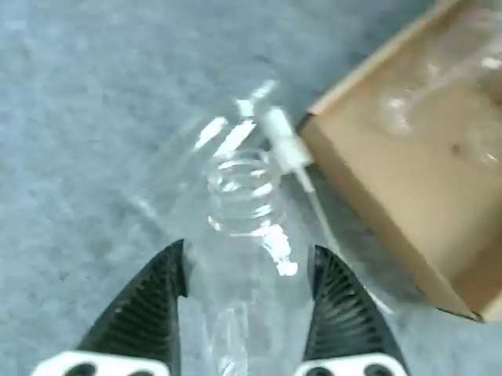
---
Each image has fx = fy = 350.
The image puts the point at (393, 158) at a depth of 24.5 cm.
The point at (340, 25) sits 25.9 cm from the camera.
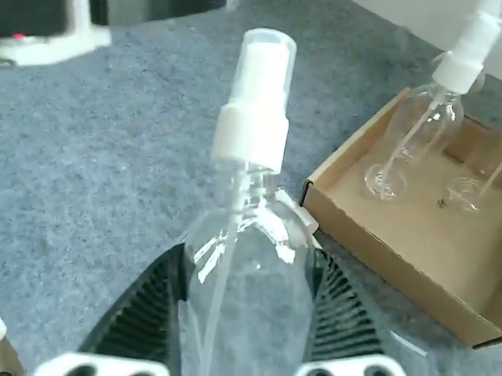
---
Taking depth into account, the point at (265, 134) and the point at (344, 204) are 19.6 cm apart.
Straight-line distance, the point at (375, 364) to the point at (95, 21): 10.8 cm.
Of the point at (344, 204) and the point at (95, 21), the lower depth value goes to the point at (95, 21).
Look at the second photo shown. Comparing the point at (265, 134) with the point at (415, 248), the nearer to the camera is the point at (265, 134).
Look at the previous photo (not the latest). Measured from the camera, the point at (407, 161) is 24.6 cm away.
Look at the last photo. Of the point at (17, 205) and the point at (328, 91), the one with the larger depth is the point at (328, 91).
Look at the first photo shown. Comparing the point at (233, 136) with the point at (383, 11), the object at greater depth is the point at (383, 11).
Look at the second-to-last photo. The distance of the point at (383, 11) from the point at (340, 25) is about 3.9 cm.
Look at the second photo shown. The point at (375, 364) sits 7.5 cm from the camera.
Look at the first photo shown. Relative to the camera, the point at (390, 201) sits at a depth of 23.9 cm.
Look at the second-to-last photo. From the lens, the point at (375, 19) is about 26.5 cm away.
